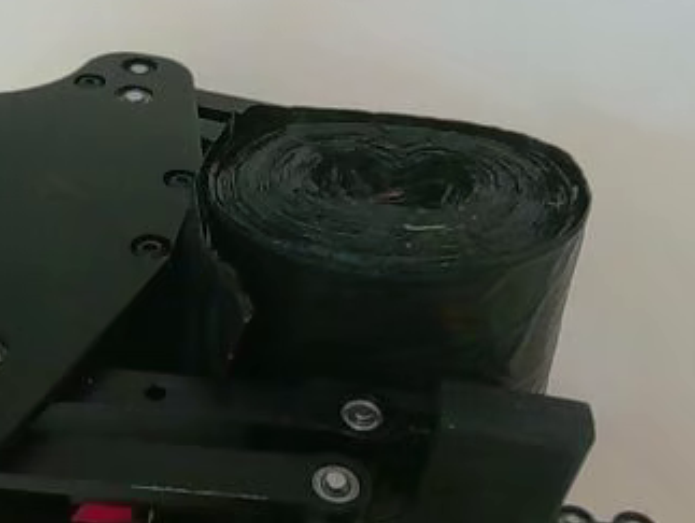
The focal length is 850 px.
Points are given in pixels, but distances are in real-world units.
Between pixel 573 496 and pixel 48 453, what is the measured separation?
0.844 ft

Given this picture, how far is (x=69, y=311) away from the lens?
94 millimetres

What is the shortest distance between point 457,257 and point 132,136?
0.171 ft

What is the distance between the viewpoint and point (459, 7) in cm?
29.5

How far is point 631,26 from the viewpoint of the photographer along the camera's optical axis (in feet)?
0.836

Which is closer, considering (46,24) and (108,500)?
(108,500)

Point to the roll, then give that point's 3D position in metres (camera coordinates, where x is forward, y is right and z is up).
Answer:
[401,222], at (0.104, 0.006, 0.005)

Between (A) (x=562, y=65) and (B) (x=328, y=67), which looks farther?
(B) (x=328, y=67)

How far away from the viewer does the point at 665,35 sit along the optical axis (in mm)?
248

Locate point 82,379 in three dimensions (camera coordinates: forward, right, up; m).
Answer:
(0.091, -0.029, -0.013)

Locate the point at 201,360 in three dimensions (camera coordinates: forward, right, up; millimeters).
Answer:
(109, -19, -13)

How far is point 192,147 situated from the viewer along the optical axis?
0.404 feet

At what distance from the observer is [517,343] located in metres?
0.101

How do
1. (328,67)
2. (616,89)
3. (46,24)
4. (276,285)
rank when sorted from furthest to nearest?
(46,24), (328,67), (616,89), (276,285)

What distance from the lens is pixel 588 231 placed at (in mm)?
280

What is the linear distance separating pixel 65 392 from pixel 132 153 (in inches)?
1.70

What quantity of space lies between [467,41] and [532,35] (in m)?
0.026

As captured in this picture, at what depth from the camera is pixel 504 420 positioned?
104 mm
